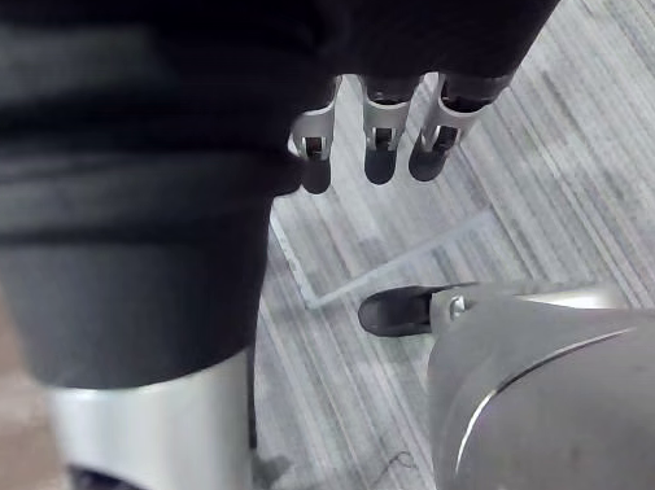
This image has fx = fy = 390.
depth to the dark ribbed cover at <126, 123> = 5 cm
the spot at <470, 421>-to-spot at <560, 151> depth gap = 41 cm
the spot at <343, 484> camera depth = 54 cm
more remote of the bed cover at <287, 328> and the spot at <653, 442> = Not in frame
